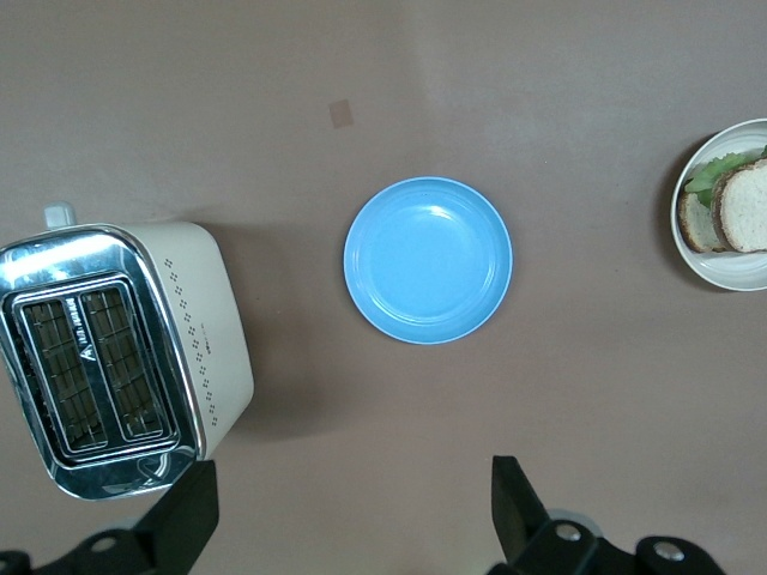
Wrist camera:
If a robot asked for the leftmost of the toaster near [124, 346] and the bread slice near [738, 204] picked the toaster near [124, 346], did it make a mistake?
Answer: No.
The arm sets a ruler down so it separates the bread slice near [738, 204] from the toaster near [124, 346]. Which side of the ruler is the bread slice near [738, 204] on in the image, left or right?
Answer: Right.
